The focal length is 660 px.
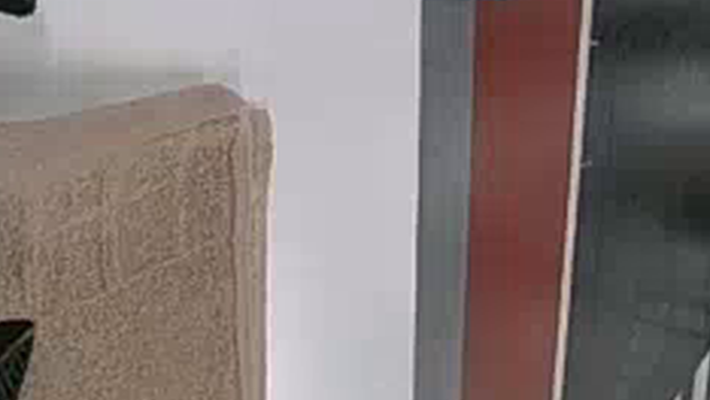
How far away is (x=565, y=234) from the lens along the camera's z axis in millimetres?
2896

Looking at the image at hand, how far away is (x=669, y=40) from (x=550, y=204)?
1.584m

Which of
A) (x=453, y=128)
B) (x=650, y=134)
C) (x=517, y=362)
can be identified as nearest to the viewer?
(x=453, y=128)

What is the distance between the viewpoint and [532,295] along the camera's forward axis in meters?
2.700

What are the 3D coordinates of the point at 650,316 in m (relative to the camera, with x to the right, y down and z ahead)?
(1.795, 0.710, 4.254)

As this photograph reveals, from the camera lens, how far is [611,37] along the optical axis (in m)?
2.959

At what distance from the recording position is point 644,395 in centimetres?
444.7

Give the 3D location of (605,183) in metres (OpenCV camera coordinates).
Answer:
(1.156, -0.083, 3.195)

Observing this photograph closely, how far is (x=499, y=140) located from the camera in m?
2.258

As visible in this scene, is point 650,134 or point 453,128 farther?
point 650,134

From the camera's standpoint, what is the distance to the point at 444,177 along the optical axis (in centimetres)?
200.2

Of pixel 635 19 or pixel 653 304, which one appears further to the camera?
pixel 653 304

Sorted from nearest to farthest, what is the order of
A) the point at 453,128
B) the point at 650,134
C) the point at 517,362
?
the point at 453,128
the point at 517,362
the point at 650,134

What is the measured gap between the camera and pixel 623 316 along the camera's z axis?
3.782 meters

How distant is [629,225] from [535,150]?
1400mm

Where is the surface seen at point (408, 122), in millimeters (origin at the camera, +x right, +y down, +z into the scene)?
(28, -43, 362)

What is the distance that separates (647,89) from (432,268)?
209.3cm

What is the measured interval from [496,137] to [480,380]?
0.879 m

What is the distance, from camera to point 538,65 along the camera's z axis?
7.906 feet

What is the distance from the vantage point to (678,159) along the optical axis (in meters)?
4.199

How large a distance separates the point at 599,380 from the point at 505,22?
2.253 metres

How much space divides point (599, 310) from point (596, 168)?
785mm
